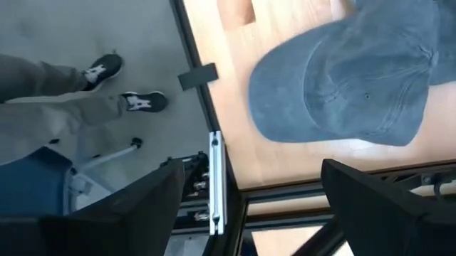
1. tcp to the blue-grey hat at [348, 72] along the approach axis, how far
Answer in centimeters. No need to be exact. Don't use digits.
Nineteen centimetres.
2. how far is the blue-grey hat at [348, 72] off the gripper line vertically in the hand cam
Answer in centimeters. No need to be exact. Don't use digits.
Two centimetres up.
3. The blue-grey hat at [348, 72] is on the left or the right of the end effector?
Right.
